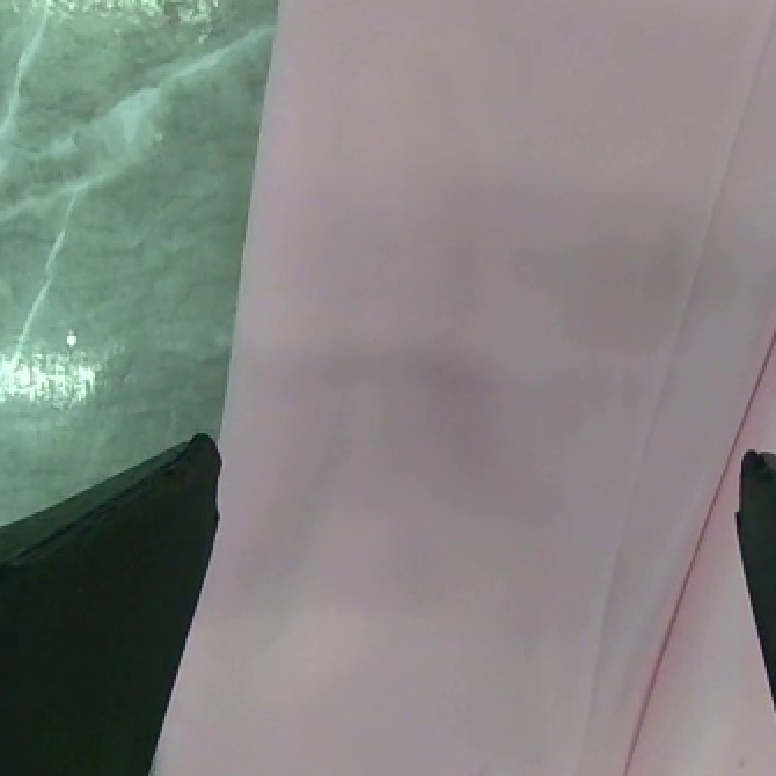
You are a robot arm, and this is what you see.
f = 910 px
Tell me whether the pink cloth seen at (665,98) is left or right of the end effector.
It's right for the pink cloth seen at (665,98).

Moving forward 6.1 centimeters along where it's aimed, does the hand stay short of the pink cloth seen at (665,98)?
yes

